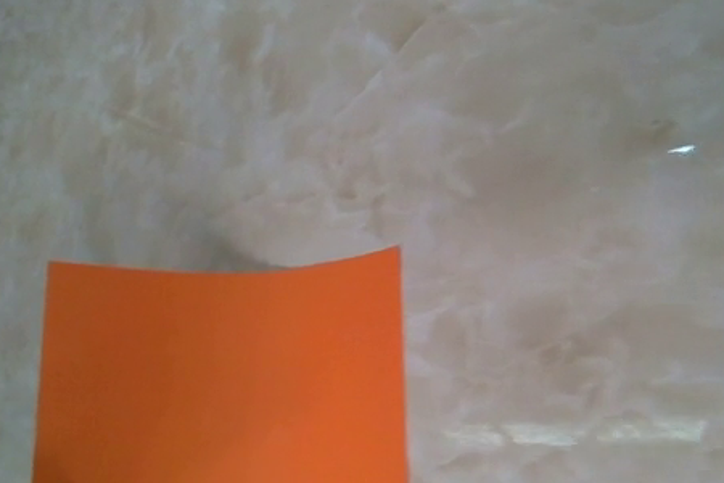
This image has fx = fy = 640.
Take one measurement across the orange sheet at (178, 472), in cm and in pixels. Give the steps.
Actual span ≈ 16.3 cm
Edge pixels: (34, 478), (405, 464)
Span in pixels = √((405 - 34)² + (478 - 464)²) = 371 px
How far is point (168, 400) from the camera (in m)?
0.304
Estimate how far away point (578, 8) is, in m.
0.258
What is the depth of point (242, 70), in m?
0.377
